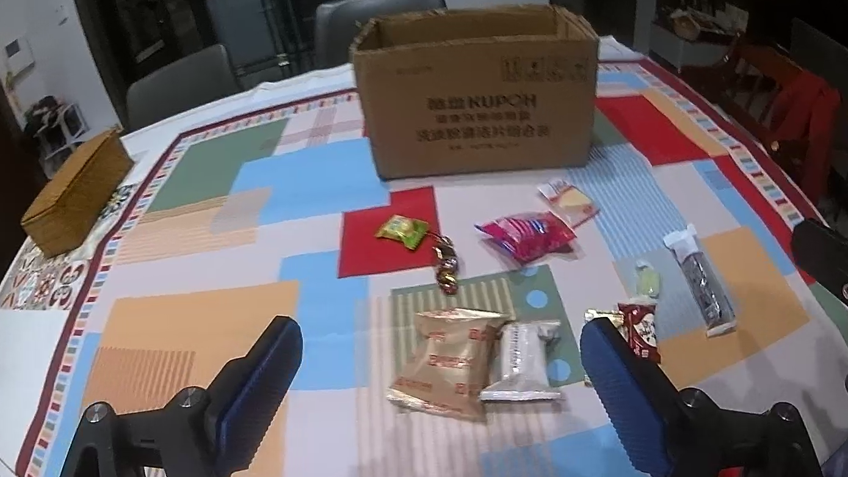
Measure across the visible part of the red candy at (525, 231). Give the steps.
True size: about 3.9 cm
Endpoints: (520, 214), (534, 259)
Size in pixels = sqrt((534 - 520)^2 + (259 - 214)^2) = 47 px
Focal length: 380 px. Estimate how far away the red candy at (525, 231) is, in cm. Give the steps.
Distance = focal length * true size / size in pixels = 380 * 3.9 / 47 = 31.5 cm
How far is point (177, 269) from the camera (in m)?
0.349
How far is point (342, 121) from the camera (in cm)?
54.0
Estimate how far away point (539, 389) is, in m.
0.212
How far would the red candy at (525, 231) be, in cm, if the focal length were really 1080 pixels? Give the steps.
Distance = focal length * true size / size in pixels = 1080 * 3.9 / 47 = 89.6 cm
